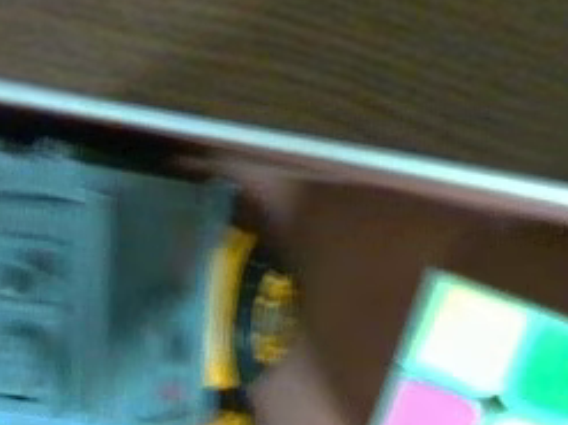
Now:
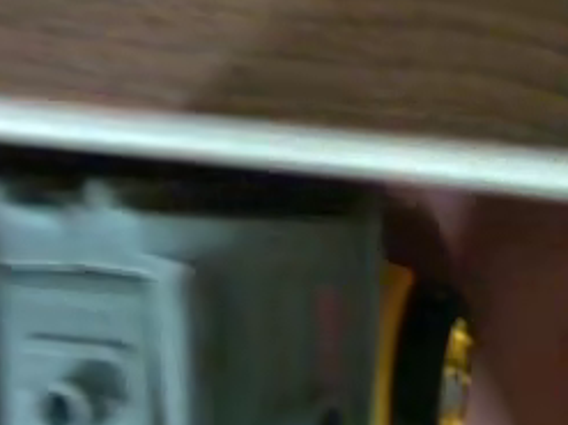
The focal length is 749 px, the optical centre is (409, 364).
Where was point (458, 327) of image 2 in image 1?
[274, 275]
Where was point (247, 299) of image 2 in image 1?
[136, 225]
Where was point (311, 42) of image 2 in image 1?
[187, 79]
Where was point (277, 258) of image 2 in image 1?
[156, 204]
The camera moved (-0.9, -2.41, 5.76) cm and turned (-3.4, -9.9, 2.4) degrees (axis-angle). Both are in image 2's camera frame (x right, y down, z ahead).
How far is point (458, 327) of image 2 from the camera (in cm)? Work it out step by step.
Same point in image 1: (274, 275)
Lens distortion: small
Without the rotation = (274, 275) rotated by (3.4, 9.9, -2.4) degrees = (400, 234)
Parallax in y = 234 − 327 = -93 px
Pixels from centre = 234 − 364 = -130 px
Depth = (focal length × move down − pixels from centre × move ahead) / parallax = (749 × (-2.41) − (-130) × 5.76) / (-93) = (-1805.09 − (-748.8)) / (-93) = -1056.29 / (-93) = 11.4 cm
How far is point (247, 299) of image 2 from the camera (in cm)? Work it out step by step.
Same point in image 1: (136, 225)
Lens distortion: small
Without the rotation = (136, 225) rotated by (3.4, 9.9, -2.4) degrees = (267, 195)
Parallax in y = 195 − 299 = -104 px
Pixels from centre = 195 − 364 = -169 px
Depth = (focal length × move down − pixels from centre × move ahead) / parallax = (749 × (-2.41) − (-169) × 5.76) / (-104) = (-1805.09 − (-973.44)) / (-104) = -831.65 / (-104) = 8.0 cm
